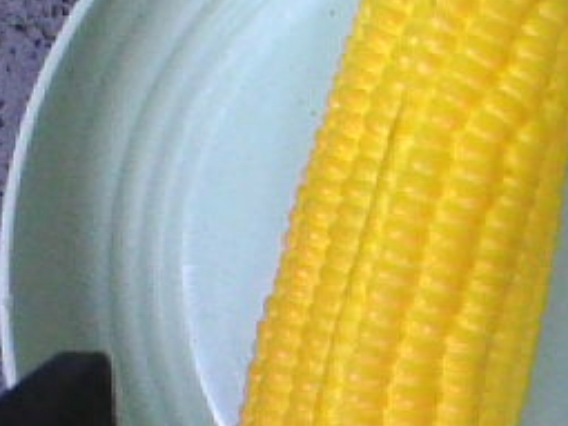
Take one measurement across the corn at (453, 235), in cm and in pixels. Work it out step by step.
Physical size: about 4.5 cm
Opposite edges: (297, 196), (552, 261)
Size in the image = sqrt((552 - 297)^2 + (261 - 196)^2) = 263 px
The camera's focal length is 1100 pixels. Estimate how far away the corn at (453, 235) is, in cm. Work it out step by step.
Distance = focal length * physical size / size in the image = 1100 * 4.5 / 263 = 18.8 cm
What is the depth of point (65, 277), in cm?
22.9
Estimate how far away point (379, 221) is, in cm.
17.9
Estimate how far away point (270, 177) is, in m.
0.229
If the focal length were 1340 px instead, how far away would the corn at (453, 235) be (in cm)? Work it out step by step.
Distance = focal length * physical size / size in the image = 1340 * 4.5 / 263 = 22.9 cm
